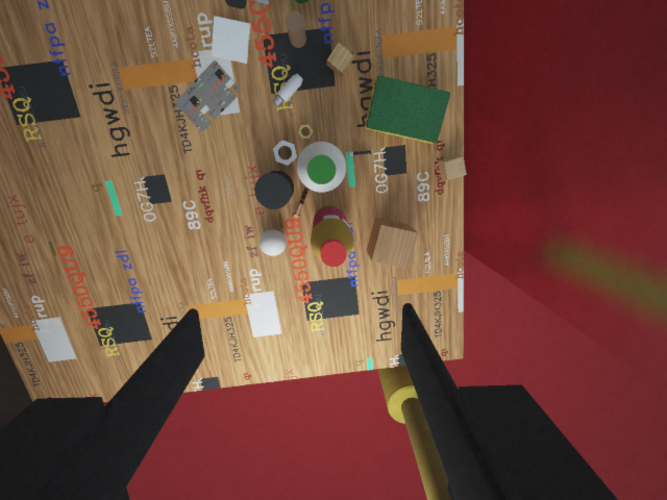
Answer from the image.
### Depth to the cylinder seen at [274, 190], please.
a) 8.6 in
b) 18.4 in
b

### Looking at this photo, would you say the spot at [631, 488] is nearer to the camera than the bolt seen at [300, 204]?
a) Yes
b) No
b

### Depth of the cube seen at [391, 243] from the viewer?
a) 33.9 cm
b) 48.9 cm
b

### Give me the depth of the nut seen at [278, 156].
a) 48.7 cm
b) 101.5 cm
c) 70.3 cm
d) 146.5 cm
a

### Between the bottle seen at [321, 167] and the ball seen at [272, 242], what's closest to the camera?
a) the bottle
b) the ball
a

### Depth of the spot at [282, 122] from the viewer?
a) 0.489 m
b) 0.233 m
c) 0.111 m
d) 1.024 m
a

